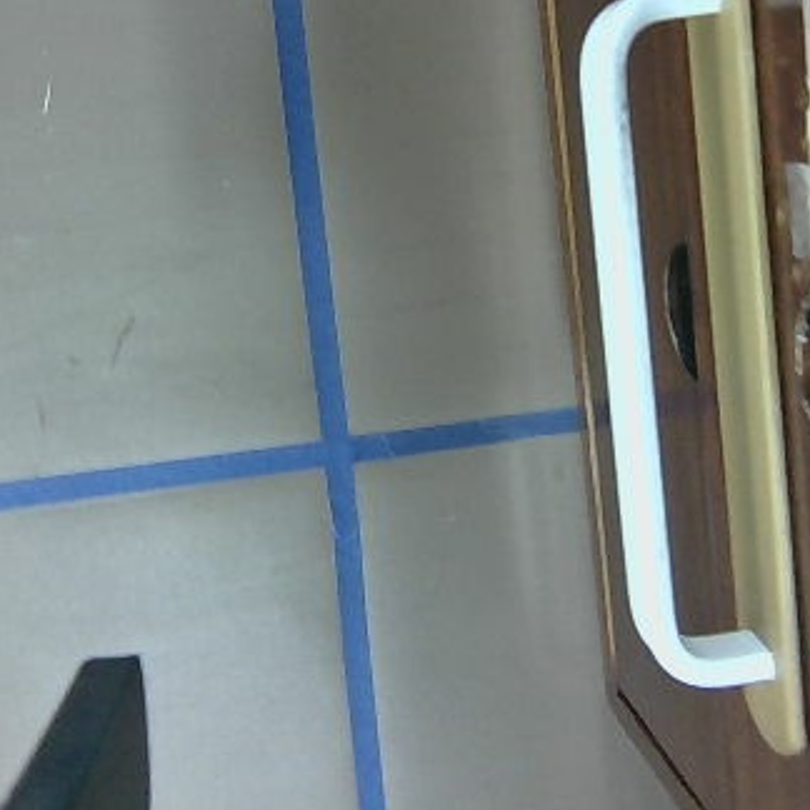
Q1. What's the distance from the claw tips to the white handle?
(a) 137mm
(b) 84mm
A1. a

